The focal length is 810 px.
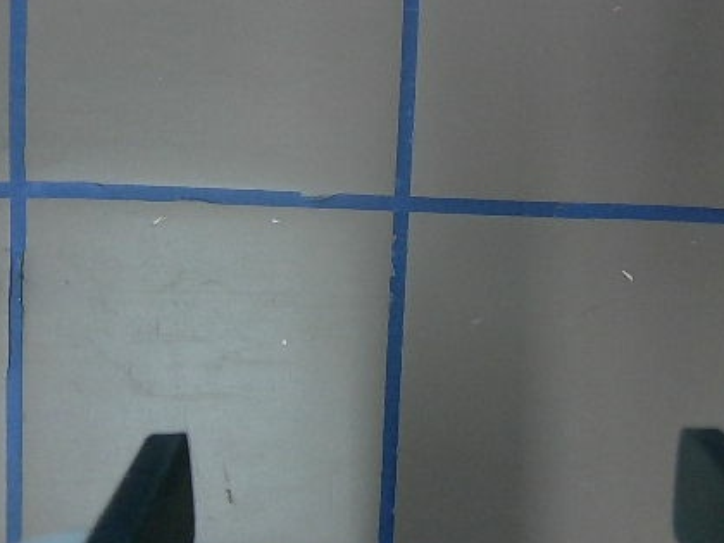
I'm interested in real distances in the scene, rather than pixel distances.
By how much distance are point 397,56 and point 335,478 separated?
0.895ft

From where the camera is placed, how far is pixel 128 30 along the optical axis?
497 millimetres

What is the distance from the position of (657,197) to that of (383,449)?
239 mm

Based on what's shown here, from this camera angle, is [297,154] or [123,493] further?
[297,154]

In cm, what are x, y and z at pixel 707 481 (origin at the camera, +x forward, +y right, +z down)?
(13.0, 5.6, 3.4)

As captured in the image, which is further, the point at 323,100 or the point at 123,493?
the point at 323,100

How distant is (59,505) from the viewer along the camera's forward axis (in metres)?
0.525

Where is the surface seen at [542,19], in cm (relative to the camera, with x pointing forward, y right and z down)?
(50.1, 11.3, -15.8)

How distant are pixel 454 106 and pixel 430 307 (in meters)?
0.129

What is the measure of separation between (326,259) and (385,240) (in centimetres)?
3.9

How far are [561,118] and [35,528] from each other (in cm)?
42.7

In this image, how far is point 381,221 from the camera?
1.676 ft

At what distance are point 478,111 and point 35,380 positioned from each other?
0.328 m

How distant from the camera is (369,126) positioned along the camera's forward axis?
0.505 meters

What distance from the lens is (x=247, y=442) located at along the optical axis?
1.715 feet

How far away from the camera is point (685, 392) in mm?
524

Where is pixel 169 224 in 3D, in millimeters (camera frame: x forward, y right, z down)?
(509, -121, -29)

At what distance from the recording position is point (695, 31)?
1.649 feet

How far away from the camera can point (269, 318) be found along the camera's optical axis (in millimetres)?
515

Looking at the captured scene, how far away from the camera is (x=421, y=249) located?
1.682 ft
